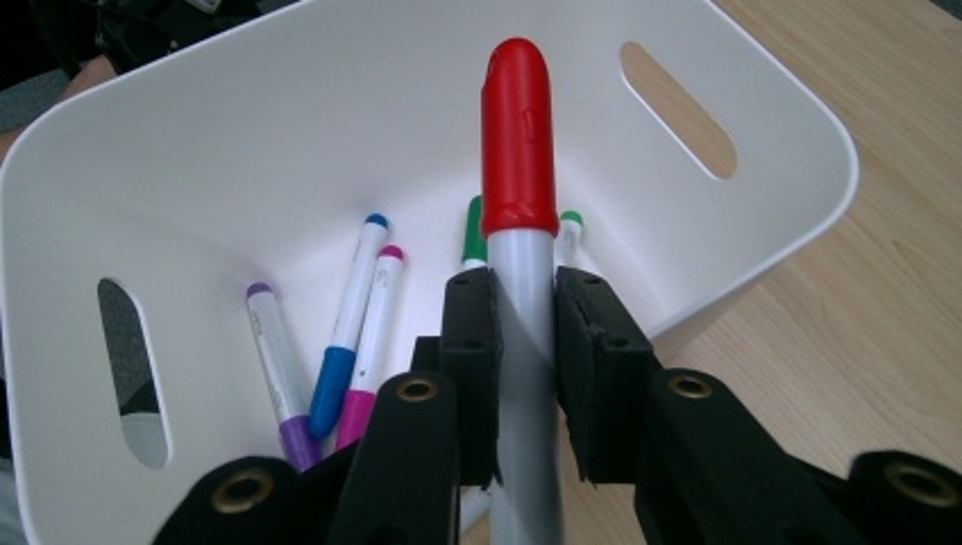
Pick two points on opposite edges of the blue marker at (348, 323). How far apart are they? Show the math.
Actual size: about 13.3 cm
Opposite edges: (319, 436), (377, 214)
Size in the image = sqrt((377 - 319)^2 + (436 - 214)^2) = 229 px
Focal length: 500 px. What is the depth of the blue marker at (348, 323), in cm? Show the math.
Depth = focal length * actual size / size in the image = 500 * 13.3 / 229 = 29.0 cm
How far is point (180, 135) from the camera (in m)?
0.214
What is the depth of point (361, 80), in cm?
24.0
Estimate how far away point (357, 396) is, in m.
0.256
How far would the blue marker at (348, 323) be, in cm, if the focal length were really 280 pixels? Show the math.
Depth = focal length * actual size / size in the image = 280 * 13.3 / 229 = 16.3 cm
